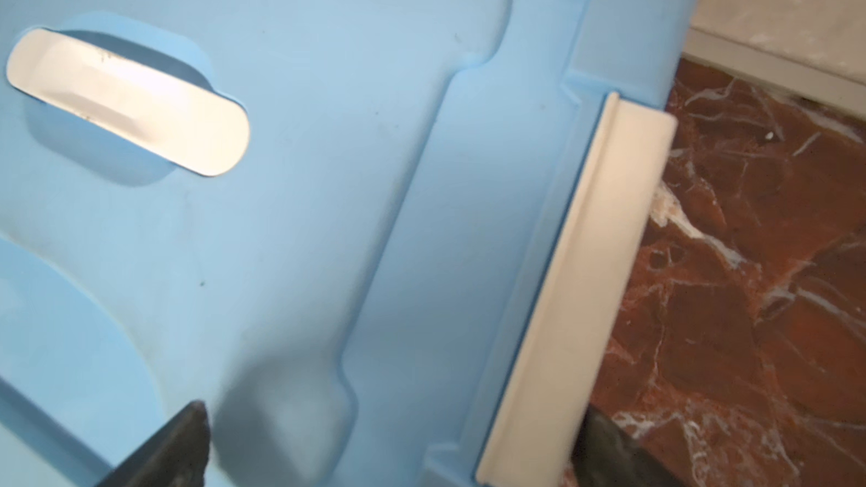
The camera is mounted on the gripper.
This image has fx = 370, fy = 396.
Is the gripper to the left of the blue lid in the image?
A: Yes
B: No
A: Yes
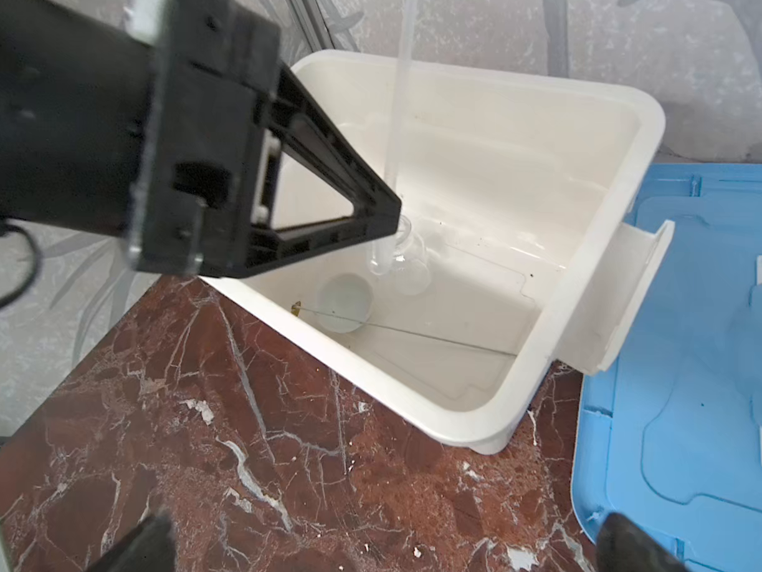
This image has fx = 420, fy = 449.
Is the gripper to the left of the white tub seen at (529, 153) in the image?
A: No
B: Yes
B: Yes
